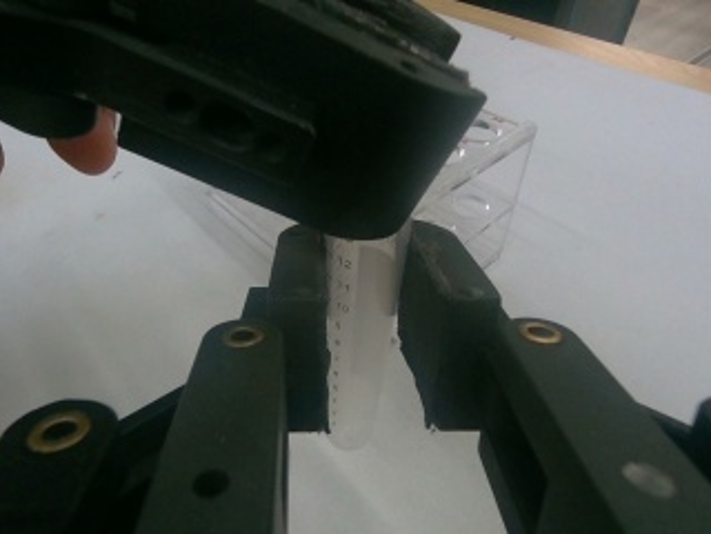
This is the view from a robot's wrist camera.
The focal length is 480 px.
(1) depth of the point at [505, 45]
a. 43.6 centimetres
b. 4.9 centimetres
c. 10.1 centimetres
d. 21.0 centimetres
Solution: a.
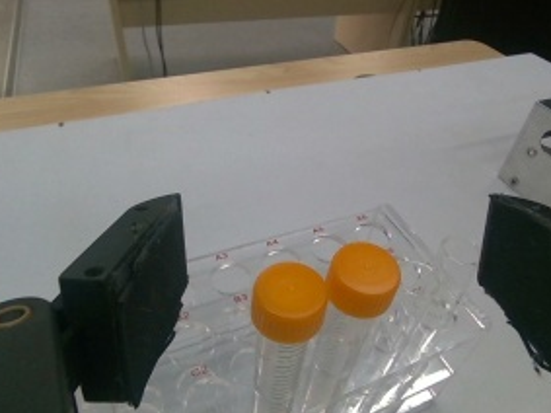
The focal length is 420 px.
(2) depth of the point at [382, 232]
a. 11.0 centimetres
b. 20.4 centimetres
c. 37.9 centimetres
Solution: b.
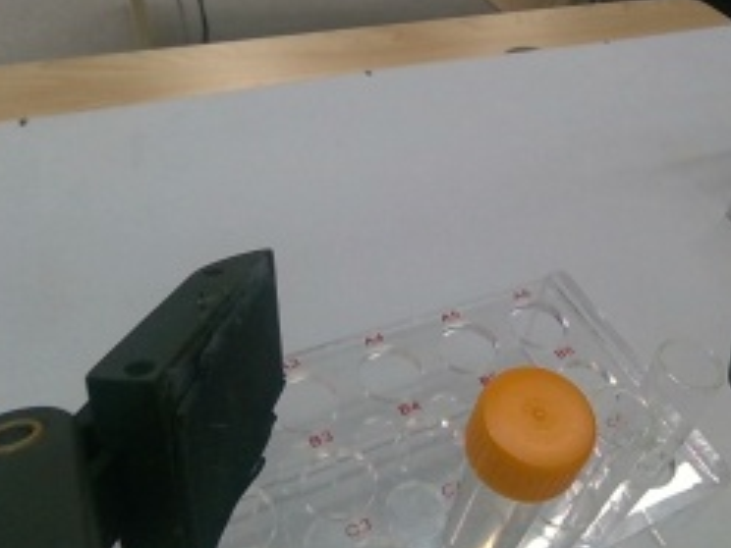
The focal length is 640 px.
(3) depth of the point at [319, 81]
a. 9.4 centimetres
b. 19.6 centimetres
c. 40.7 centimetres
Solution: c.
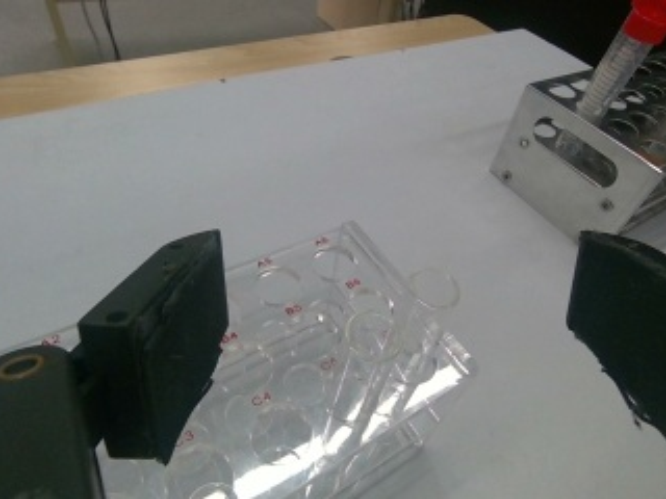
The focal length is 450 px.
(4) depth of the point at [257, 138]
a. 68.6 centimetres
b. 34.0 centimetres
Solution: b.
